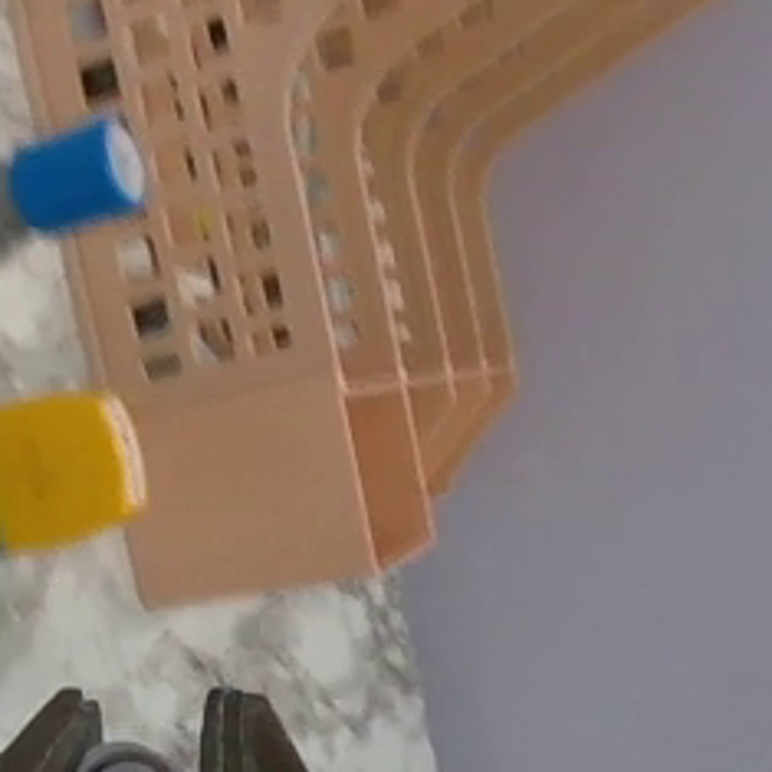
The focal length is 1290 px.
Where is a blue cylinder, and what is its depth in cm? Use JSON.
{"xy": [77, 179], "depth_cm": 35.4}
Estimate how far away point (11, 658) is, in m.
0.383
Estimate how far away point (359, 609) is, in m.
0.685
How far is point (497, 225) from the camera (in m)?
0.728
